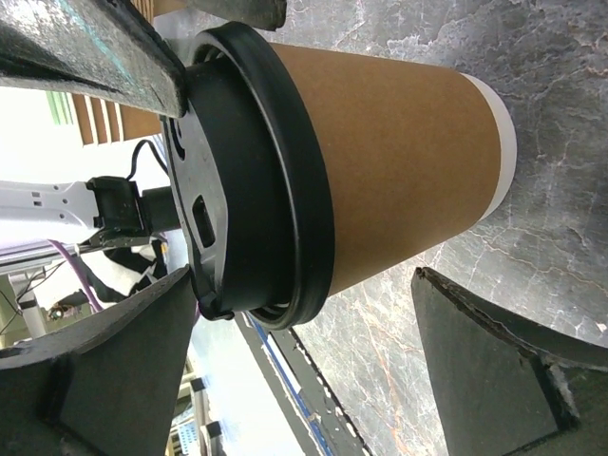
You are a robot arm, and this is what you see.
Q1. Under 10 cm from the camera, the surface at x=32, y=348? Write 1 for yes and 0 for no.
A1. 1

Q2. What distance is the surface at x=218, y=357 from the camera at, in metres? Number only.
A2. 0.681

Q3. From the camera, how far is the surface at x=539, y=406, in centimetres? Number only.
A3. 6.7

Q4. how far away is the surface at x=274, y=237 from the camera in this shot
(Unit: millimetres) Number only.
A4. 97

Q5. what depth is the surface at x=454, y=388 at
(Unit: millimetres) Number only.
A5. 106

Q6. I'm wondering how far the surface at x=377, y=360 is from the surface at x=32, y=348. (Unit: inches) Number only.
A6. 8.1

